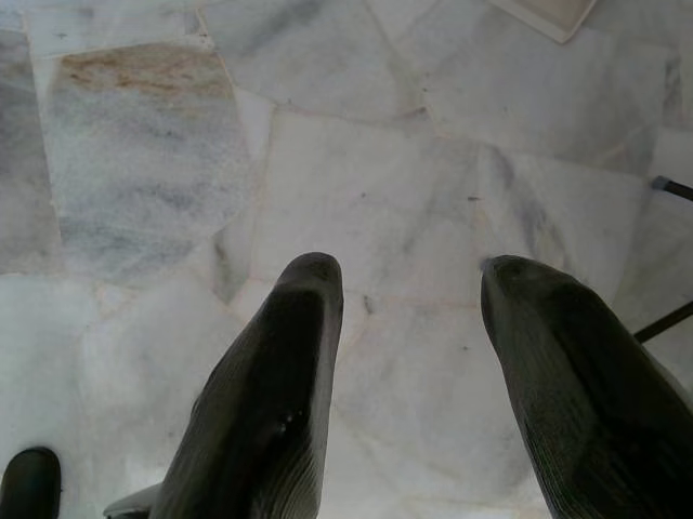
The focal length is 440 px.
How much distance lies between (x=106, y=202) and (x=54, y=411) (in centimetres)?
32.3

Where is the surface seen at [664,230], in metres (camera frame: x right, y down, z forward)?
(0.655, -0.050, 0.888)

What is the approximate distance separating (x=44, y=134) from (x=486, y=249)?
780 mm

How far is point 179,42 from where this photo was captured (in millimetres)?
779

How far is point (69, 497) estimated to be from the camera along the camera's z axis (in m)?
0.622

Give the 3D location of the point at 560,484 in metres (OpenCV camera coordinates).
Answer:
(0.033, 0.035, 0.066)

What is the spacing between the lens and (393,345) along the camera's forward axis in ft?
2.447

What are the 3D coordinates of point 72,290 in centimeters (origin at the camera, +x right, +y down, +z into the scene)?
(-42.0, 5.5, 67.4)

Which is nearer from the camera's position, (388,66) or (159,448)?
(159,448)

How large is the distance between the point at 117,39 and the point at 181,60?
0.112 m

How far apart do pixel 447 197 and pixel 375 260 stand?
0.616 ft

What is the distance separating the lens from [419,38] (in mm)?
871

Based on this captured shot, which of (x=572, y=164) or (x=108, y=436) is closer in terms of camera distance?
(x=108, y=436)

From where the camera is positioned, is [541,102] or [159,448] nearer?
[159,448]

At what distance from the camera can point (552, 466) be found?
0.067 m

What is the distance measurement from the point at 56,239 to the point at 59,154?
0.468 ft

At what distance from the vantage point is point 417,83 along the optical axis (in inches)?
33.59

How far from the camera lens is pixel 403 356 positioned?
0.745 m

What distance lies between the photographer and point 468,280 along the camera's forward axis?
793 mm

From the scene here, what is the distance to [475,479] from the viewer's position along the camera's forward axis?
2.387 feet

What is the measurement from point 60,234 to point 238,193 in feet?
0.928
